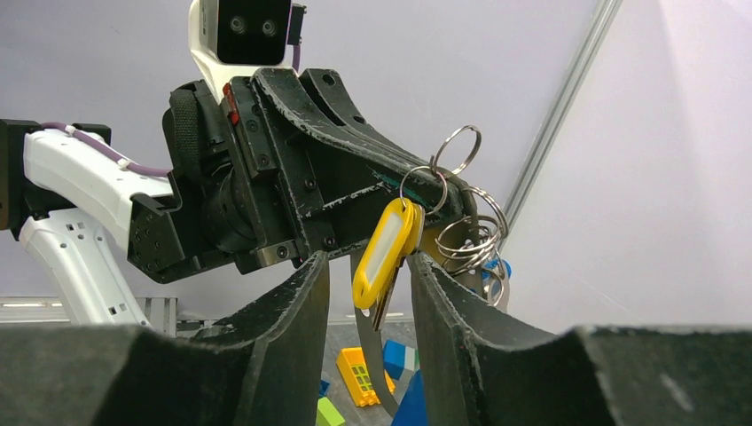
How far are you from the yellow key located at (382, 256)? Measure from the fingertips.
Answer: 0.5 centimeters
